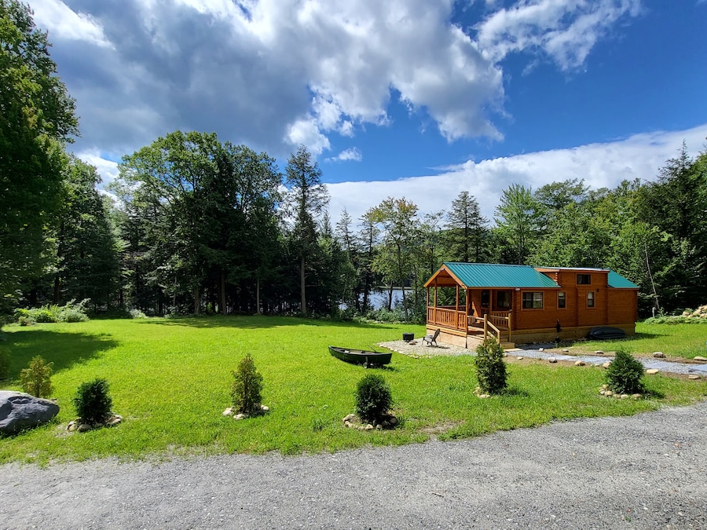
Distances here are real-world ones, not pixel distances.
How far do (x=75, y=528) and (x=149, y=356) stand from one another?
11.3 m

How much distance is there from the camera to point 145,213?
38858 mm

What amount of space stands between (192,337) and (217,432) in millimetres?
14235

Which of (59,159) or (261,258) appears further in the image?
(261,258)

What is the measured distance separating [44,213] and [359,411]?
19.1 m

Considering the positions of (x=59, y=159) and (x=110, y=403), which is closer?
(x=110, y=403)

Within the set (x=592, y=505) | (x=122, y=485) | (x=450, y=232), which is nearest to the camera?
(x=592, y=505)

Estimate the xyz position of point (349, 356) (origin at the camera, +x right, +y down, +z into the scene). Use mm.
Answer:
(-124, 3225, 12563)

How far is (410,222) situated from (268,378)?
27311 millimetres

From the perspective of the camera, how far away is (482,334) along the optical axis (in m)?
17.2

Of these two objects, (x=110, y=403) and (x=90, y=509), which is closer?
(x=90, y=509)

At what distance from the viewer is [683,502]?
3.89 m

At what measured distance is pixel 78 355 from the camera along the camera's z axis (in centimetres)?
1362

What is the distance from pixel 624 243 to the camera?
1118 inches

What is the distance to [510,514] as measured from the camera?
3.75 meters

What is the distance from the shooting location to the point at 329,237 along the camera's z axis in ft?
130

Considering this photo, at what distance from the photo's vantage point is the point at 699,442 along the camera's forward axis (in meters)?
5.44

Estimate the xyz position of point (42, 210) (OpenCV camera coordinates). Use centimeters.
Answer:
(-1442, -252, 1686)

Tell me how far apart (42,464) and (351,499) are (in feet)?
15.2

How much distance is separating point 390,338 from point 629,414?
14.9 meters

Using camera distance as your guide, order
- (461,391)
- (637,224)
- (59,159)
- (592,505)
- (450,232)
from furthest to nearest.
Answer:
(450,232)
(637,224)
(59,159)
(461,391)
(592,505)

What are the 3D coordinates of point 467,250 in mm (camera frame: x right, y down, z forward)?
(11581, -1516, 35641)

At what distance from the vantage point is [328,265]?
38.1 meters
